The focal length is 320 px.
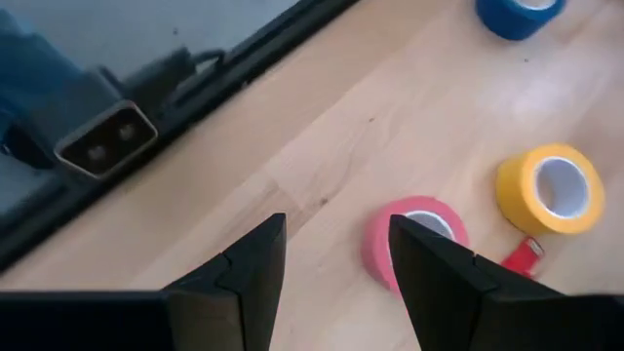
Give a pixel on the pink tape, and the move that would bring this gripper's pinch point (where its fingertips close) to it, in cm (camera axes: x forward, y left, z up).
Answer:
(381, 235), offset (7.7, -3.1, -1.7)

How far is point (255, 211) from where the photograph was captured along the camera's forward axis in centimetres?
20.1

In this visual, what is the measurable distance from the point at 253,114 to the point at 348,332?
0.15 m

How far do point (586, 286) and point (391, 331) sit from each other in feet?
0.48

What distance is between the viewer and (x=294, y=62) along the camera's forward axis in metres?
0.23

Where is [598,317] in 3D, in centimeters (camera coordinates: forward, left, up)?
(3.7, -3.4, -1.7)

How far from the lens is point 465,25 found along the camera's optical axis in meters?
0.26

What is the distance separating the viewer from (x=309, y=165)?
213 millimetres

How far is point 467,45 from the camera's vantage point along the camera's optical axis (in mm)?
255

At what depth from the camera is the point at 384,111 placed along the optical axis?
230 millimetres

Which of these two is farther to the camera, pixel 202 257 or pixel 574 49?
pixel 574 49

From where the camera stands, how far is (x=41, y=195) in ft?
0.60

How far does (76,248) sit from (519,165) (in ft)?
0.93

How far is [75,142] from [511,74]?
300mm

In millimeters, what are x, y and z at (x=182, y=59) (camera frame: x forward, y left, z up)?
(178, 73, 66)

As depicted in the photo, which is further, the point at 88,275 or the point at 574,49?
the point at 574,49

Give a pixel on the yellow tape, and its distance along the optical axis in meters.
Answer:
[549, 188], 0.230 meters

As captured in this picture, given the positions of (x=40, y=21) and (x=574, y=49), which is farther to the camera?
(x=574, y=49)

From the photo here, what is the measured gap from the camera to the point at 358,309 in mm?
196
